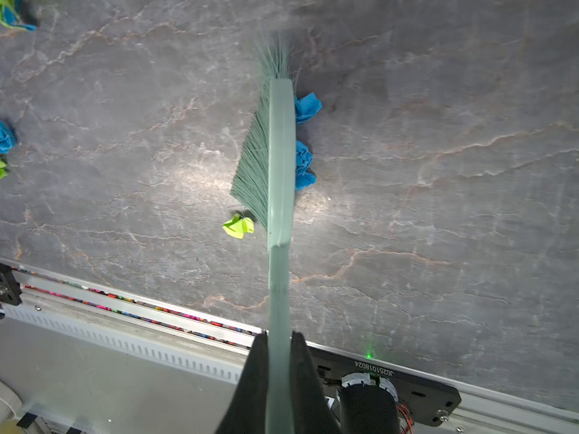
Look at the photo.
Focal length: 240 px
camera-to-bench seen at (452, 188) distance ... 19 centimeters
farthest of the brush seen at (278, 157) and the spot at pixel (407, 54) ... the spot at pixel (407, 54)
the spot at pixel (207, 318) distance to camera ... 31 centimeters
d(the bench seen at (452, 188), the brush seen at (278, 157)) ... 16 centimeters
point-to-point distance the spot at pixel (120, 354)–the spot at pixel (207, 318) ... 20 centimeters
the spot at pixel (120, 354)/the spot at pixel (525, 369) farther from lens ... the spot at pixel (120, 354)
